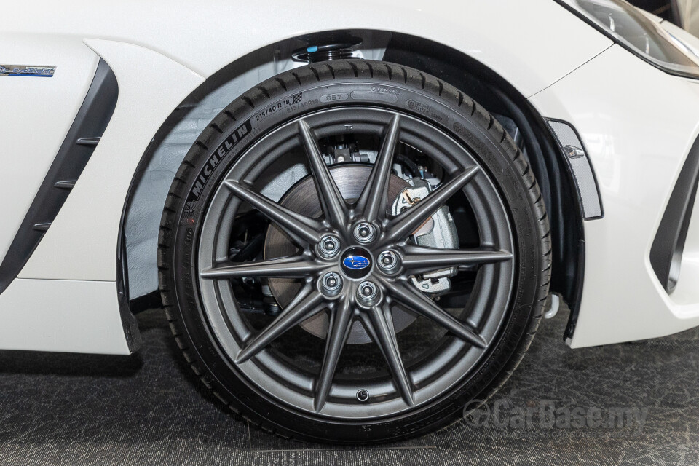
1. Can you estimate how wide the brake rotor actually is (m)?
The brake rotor: about 0.30 m.
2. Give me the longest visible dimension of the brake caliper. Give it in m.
0.20 m, roughly.
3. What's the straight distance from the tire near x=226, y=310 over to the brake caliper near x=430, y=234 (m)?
Looks like 0.37 m.
